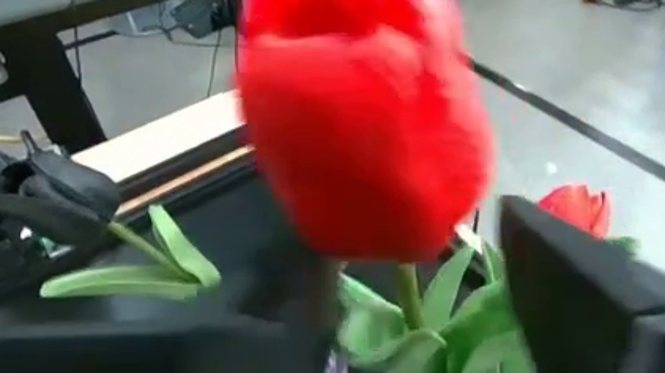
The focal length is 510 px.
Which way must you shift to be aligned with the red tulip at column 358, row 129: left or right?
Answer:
It's left for the red tulip at column 358, row 129.
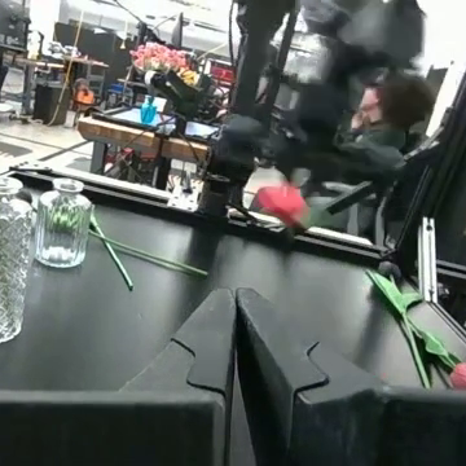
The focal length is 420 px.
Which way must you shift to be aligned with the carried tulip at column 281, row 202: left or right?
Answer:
It's right for the carried tulip at column 281, row 202.
